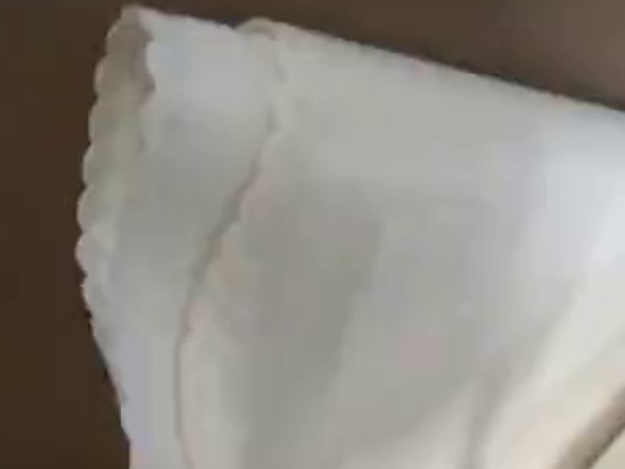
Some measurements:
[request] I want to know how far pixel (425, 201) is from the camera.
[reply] 15.2 cm
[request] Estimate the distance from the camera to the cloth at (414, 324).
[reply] 15.6 cm
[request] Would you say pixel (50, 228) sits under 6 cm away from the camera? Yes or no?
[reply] no
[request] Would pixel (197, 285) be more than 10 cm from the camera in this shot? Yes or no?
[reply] yes
